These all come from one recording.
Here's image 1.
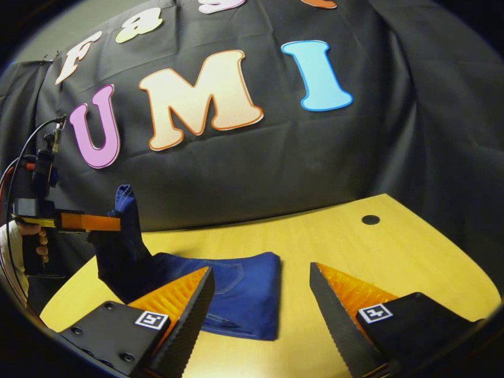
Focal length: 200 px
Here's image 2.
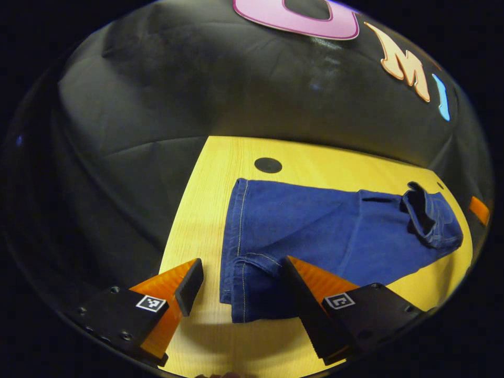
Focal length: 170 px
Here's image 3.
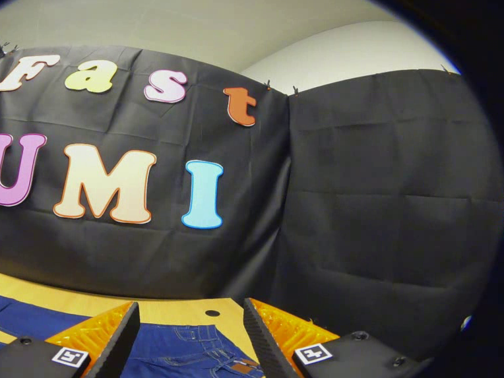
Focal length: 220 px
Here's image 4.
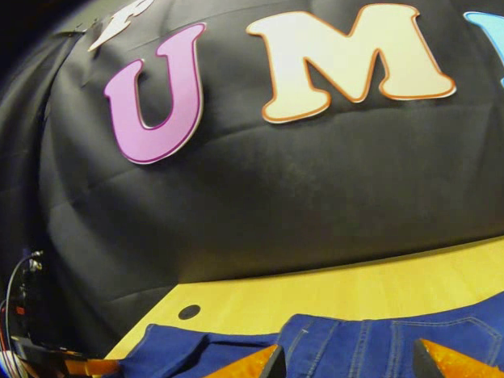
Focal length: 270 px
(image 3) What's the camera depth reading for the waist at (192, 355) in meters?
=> Approx. 0.33 m.
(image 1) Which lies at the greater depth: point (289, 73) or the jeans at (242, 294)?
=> Point (289, 73).
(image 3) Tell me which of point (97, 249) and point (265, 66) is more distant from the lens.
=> Point (265, 66).
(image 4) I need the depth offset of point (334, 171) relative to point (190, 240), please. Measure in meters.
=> Approx. -0.14 m.
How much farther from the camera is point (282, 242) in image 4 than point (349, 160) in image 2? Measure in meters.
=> 0.13 m.
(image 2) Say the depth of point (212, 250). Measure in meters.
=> Approx. 0.17 m.
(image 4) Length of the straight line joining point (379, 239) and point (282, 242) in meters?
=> Approx. 0.20 m.
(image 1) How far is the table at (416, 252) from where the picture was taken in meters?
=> Approx. 0.29 m.
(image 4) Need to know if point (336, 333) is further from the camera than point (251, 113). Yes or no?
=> No.
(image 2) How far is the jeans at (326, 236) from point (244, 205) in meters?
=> Approx. 0.12 m.
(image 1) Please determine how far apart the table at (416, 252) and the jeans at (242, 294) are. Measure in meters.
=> Approx. 0.39 m.
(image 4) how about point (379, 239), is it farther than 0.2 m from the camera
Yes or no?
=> Yes.
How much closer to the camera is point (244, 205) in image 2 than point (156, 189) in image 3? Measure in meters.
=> 0.41 m.
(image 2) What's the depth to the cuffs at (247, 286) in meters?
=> Approx. 0.13 m.
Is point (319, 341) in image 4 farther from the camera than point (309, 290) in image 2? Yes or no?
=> Yes.
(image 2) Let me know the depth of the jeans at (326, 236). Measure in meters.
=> Approx. 0.19 m.
